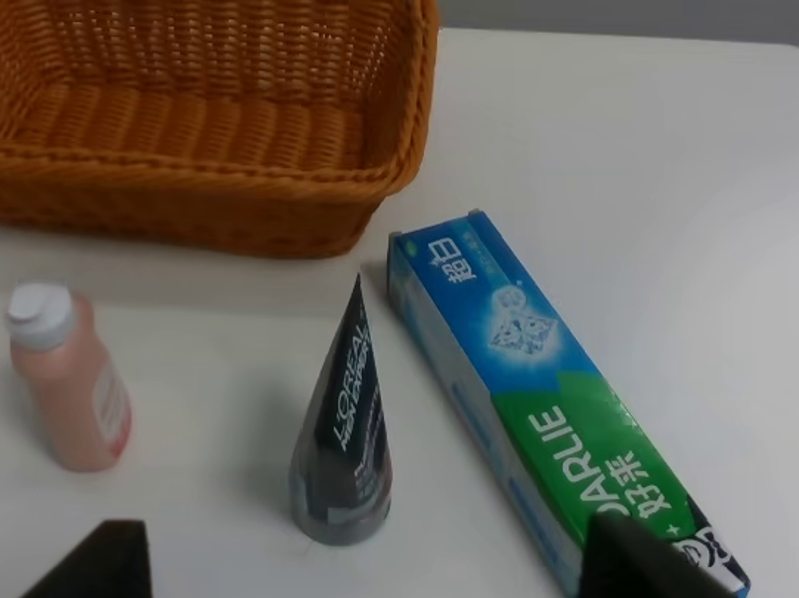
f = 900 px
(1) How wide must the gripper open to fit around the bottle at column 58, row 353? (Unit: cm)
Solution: 4 centimeters
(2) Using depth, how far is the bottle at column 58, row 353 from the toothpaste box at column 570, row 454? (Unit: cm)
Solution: 23 centimeters
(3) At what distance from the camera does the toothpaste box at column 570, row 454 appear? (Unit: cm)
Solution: 41 centimeters
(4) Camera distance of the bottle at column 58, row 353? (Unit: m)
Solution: 0.38 meters
